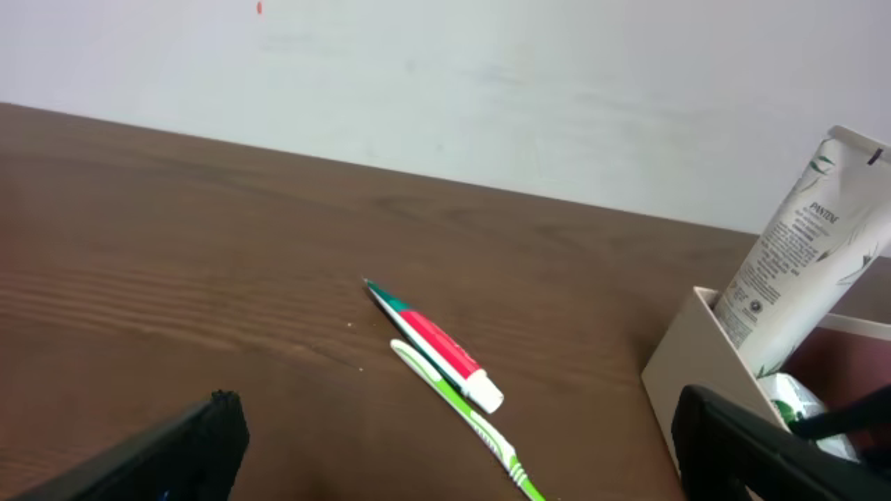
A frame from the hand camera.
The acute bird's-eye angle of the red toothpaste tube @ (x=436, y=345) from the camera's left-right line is 45 degrees.
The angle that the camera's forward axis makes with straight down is 58 degrees.
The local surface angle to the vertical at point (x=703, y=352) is 0 degrees.
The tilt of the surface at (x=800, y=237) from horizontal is 80 degrees.
